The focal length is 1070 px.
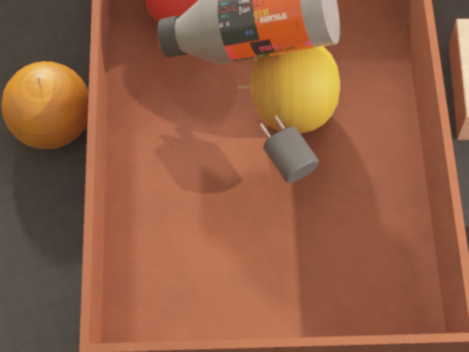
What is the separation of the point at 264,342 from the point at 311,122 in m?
0.191

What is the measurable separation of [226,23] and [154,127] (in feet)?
0.398

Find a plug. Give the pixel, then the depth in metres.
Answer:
(289, 152), 0.781 metres

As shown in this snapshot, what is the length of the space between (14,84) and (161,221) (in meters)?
0.151

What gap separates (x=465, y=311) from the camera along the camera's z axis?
0.712m

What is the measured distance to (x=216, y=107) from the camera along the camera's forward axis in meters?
0.861

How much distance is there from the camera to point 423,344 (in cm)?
69.8

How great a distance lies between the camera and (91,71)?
2.594 feet

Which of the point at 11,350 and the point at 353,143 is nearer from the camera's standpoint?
the point at 11,350

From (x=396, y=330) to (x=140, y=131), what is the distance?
9.95 inches

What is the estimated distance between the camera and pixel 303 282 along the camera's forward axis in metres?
0.791

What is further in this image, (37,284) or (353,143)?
(353,143)

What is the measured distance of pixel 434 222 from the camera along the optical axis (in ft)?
2.643

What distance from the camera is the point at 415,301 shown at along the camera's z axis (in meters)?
0.785

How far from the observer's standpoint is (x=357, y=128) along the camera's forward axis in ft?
2.798

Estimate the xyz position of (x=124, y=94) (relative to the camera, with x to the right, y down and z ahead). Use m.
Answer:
(-0.089, -0.066, 0.866)

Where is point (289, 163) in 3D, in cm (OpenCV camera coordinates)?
(4.0, -0.9, 77.8)
